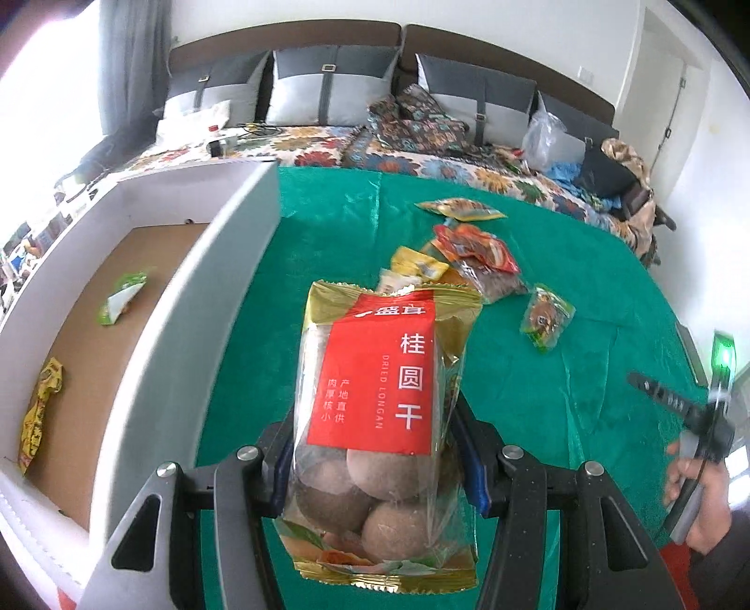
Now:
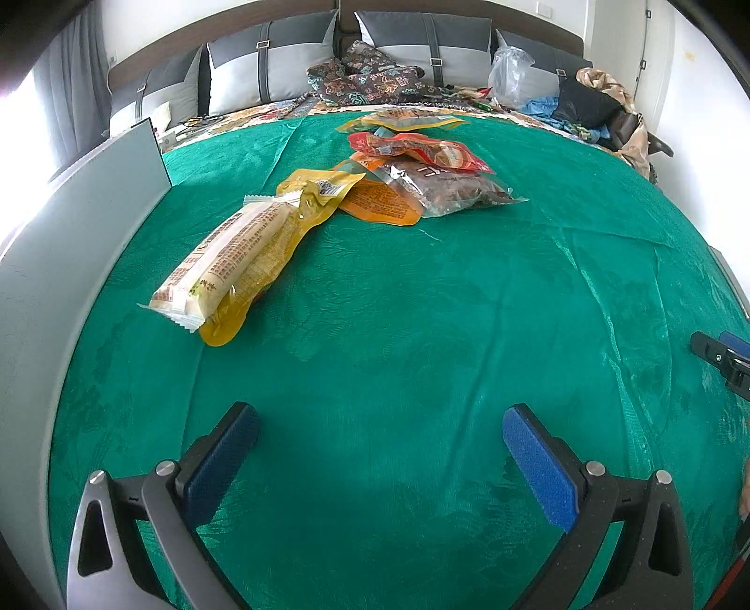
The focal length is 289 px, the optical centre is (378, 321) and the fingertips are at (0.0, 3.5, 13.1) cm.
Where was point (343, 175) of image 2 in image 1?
[433, 261]
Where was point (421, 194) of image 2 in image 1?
[480, 287]
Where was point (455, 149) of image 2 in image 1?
[499, 249]
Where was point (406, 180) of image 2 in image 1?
[471, 274]
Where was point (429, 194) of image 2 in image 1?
[484, 287]
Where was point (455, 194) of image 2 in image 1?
[499, 290]
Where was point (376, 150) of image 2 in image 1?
[453, 246]
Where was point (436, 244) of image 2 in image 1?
[479, 323]
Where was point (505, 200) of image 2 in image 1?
[523, 291]
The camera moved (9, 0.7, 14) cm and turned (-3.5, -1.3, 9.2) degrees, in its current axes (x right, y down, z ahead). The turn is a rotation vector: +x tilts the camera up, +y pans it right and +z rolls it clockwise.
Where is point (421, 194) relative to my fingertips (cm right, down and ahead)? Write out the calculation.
In image 1: (480, 287)
Lens distortion: too large to triangulate
Depth by eye ≈ 18.8 cm
Right of the camera ≈ 3.0 cm
Down from the camera ≈ -8.9 cm
Offset = (right, down, depth) − fingertips = (3.0, -8.9, 18.8) − (0.0, 3.5, 13.1) = (3.0, -12.4, 5.7) cm
Between the fingers? no
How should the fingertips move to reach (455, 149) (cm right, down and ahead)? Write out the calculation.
In image 1: (499, 249)
Lens distortion: too large to triangulate
Depth by eye ≈ 23.0 cm
Right of the camera ≈ 7.2 cm
Down from the camera ≈ -16.1 cm
Offset = (right, down, depth) − fingertips = (7.2, -16.1, 23.0) − (0.0, 3.5, 13.1) = (7.2, -19.6, 9.9) cm
Between the fingers? no
